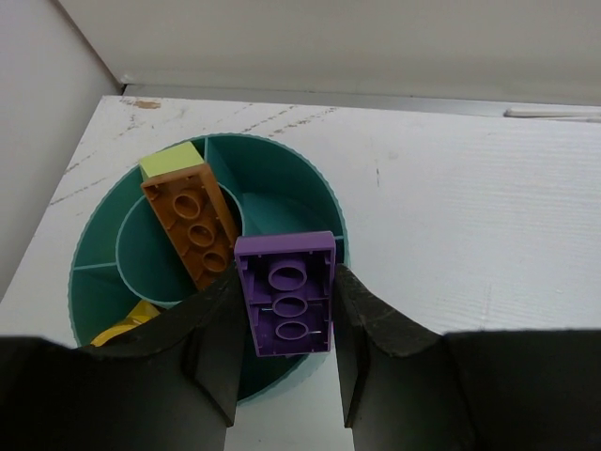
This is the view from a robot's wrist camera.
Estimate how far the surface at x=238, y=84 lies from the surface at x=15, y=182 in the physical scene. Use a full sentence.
The estimated distance from the surface at x=238, y=84 to the surface at x=15, y=182 is 225 millimeters.

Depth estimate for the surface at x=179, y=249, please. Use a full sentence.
The distance between the camera and the surface at x=179, y=249 comes out to 180 millimeters.

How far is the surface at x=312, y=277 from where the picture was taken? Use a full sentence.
The distance between the camera and the surface at x=312, y=277 comes out to 143 millimeters.

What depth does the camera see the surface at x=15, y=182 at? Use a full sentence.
The surface at x=15, y=182 is at a depth of 325 millimeters.

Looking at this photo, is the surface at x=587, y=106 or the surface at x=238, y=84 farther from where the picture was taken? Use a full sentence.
Out of the surface at x=587, y=106 and the surface at x=238, y=84, the one further from the camera is the surface at x=238, y=84.

